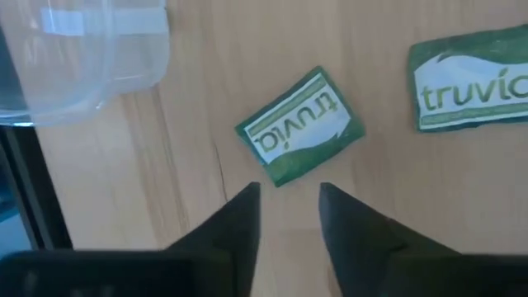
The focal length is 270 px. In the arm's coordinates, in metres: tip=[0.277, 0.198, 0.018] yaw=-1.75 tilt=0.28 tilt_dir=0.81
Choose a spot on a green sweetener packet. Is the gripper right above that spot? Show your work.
Green sweetener packet: pixel (307, 124)
Spot straight below the gripper: (295, 178)
Gap right in the image ≈ 0.005 m
Gap up in the image ≈ 0.026 m
Image right, in the arm's axes = (cos(yaw), sin(yaw)) = (cos(-1.75), sin(-1.75)) = (-0.178, -0.984)
Image up, in the arm's axes = (-sin(yaw), cos(yaw)) = (0.984, -0.178)
Move = gap right × image right + gap up × image up = 0.005 × (-0.178, -0.984) + 0.026 × (0.984, -0.178) = (0.025, -0.010) m
New position = tip + move = (0.277, 0.198) + (0.025, -0.010) = (0.302, 0.188) m
Length of the move = √(0.025² + (-0.010)²) = 0.027 m
Lined up (within 0.02 m)? 0.027 ≥ 0.02, so no
